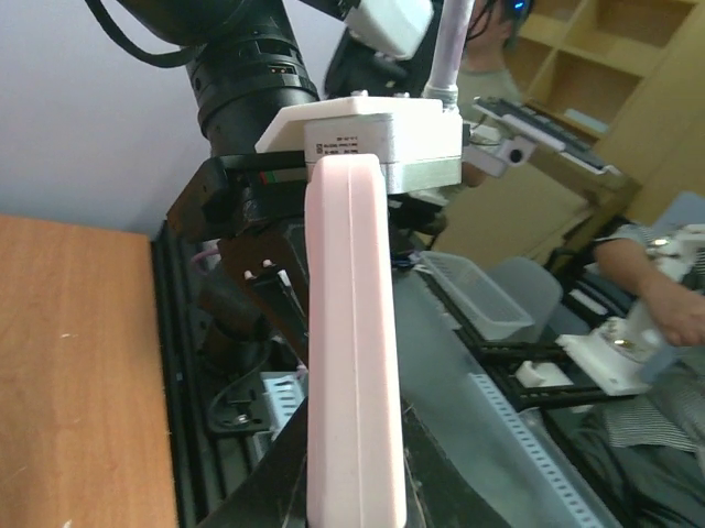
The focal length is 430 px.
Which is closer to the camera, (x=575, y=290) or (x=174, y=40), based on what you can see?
(x=174, y=40)

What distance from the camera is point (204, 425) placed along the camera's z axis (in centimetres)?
43.9

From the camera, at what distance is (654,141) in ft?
9.705

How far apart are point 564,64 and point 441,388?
373.5 cm

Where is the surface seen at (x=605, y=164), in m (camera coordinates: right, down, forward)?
(0.301, -0.119, 0.502)

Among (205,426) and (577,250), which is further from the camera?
(577,250)

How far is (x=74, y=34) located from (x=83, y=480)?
20.00 inches

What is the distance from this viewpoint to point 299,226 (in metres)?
0.174

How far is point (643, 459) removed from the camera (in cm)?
85.4

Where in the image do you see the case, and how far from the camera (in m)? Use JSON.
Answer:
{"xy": [348, 330], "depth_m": 0.073}

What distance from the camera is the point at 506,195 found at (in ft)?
10.124

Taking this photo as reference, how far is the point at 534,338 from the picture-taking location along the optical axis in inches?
50.95

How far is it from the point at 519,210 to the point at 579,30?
1.648 meters

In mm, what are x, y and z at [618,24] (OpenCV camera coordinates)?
(2044, -1827, 3232)

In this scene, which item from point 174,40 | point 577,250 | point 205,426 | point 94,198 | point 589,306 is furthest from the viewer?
point 577,250

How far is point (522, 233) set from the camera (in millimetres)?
3065

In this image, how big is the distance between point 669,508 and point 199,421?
0.874m

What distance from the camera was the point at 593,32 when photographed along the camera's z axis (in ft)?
11.034
